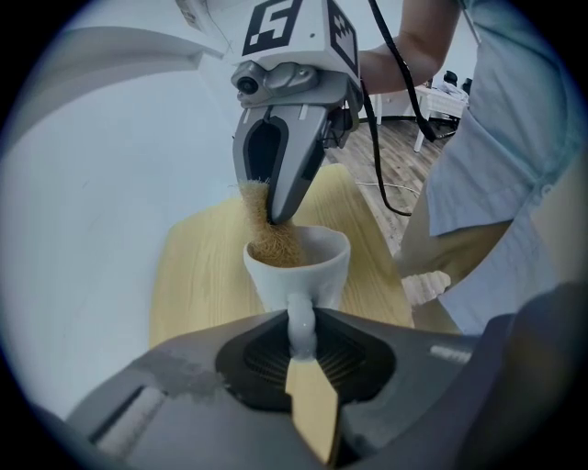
the point at (x=386, y=217) or the point at (x=201, y=175) in front:
point at (x=201, y=175)
the point at (x=264, y=250) z-depth (cm):
13.4
distance from camera to the point at (x=220, y=154) (cm):
87.1
